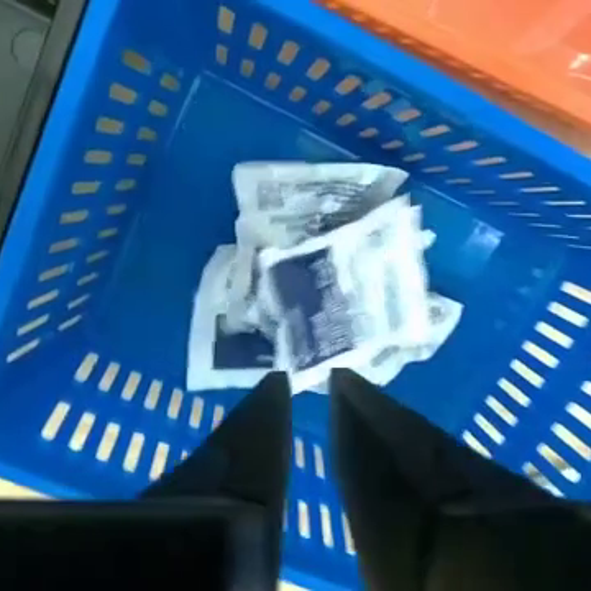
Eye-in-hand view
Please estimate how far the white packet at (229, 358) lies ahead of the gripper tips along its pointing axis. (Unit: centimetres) about 4.9 centimetres
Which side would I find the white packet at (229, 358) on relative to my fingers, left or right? left
